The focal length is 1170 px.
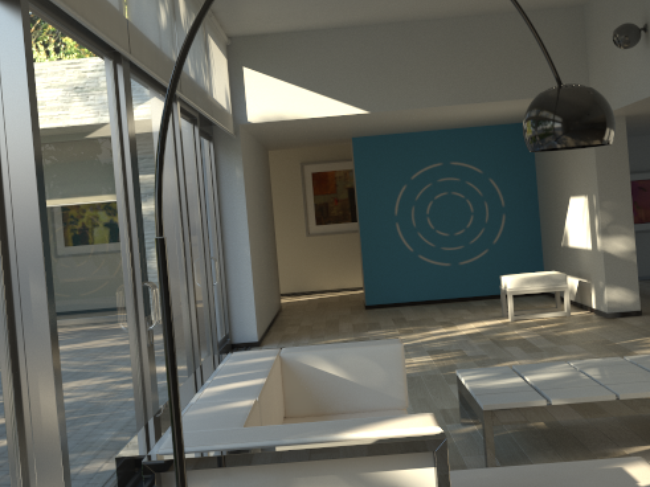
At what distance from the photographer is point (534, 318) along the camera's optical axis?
39.4 ft

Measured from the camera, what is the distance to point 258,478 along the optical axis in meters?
3.04

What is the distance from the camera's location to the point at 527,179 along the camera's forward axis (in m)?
14.9

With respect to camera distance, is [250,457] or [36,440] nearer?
[250,457]

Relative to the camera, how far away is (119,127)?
5641 mm

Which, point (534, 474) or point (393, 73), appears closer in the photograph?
point (534, 474)

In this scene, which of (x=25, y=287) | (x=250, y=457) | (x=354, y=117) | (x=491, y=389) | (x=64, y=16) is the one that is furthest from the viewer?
(x=354, y=117)

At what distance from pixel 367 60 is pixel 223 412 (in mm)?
8251

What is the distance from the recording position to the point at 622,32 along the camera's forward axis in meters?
9.19

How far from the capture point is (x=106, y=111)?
17.6ft

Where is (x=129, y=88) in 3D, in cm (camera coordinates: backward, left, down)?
(-579, 97, -77)

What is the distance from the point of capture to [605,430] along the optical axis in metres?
6.08

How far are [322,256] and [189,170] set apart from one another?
9.85 m

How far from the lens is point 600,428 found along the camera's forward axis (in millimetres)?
6160

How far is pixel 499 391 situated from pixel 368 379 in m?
0.97

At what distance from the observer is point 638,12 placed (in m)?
9.46

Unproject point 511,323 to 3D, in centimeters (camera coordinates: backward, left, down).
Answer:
(-1179, -186, 80)

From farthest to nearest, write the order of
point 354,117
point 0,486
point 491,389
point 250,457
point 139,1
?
point 354,117 → point 139,1 → point 491,389 → point 0,486 → point 250,457

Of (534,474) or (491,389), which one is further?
(491,389)

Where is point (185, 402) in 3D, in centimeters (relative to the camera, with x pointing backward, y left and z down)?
(-390, 46, 53)

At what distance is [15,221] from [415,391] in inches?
178

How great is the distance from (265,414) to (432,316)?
9.40m

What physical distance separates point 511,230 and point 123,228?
993cm
